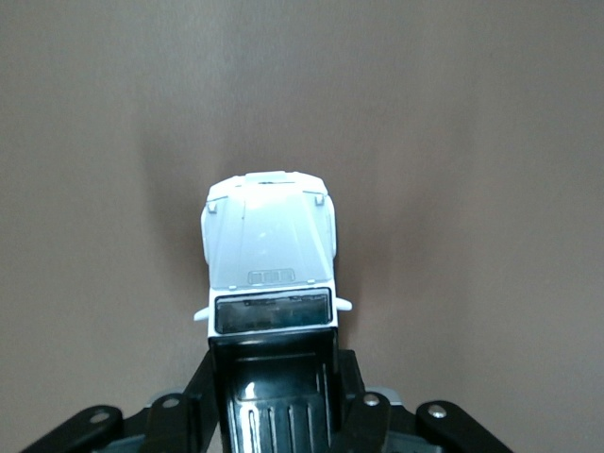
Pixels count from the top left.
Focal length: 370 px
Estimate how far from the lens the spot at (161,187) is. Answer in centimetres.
15.6 centimetres
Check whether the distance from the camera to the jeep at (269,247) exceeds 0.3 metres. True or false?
False
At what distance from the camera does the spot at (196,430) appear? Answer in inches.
4.7 inches
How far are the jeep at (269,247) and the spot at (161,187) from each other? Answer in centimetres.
5.9 centimetres
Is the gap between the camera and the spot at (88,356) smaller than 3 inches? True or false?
False
